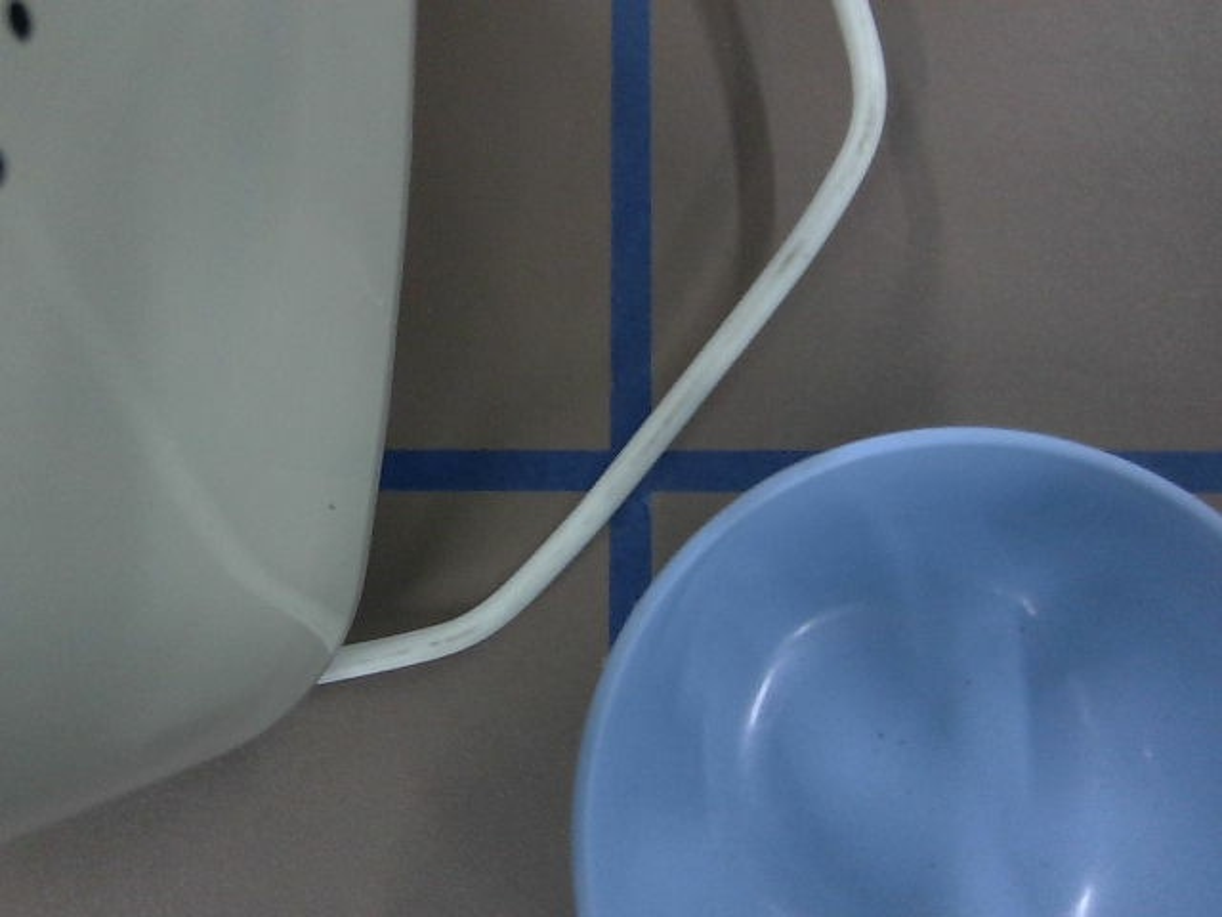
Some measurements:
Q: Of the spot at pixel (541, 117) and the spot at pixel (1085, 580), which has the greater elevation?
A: It's the spot at pixel (1085, 580).
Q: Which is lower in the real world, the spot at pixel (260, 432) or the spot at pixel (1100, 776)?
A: The spot at pixel (1100, 776) is lower.
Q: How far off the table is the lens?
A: It's 21.2 cm up.
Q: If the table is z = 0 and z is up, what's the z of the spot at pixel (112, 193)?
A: Its height is 12.7 cm.
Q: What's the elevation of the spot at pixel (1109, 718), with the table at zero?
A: It's 1.8 cm up.
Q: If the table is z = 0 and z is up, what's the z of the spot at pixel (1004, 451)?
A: Its height is 5.5 cm.
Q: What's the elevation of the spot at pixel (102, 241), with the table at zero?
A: It's 12.7 cm up.
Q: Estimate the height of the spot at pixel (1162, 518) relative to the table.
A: It's 5.3 cm up.
